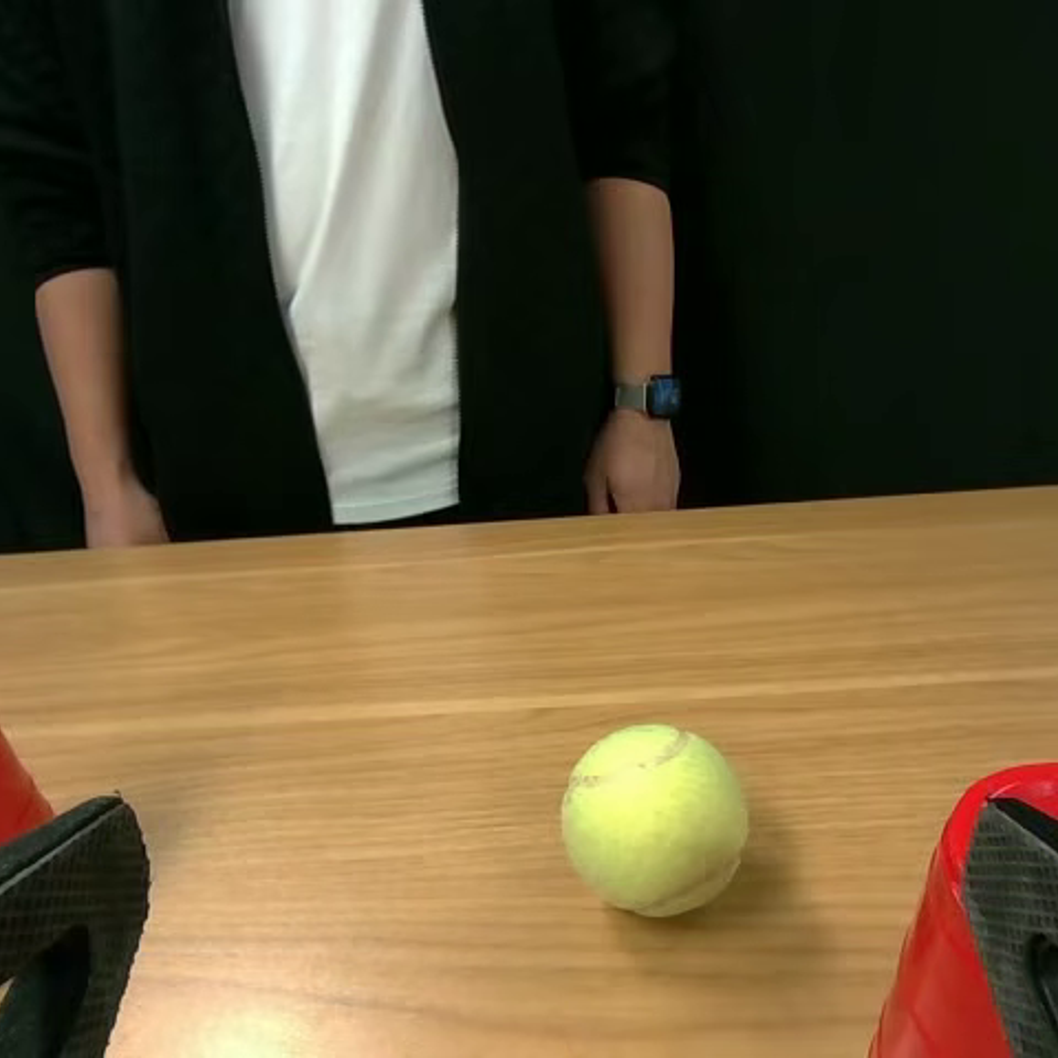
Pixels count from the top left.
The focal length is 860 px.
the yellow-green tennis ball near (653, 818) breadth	2.5 inches.
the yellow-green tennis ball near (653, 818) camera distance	10.8 inches.
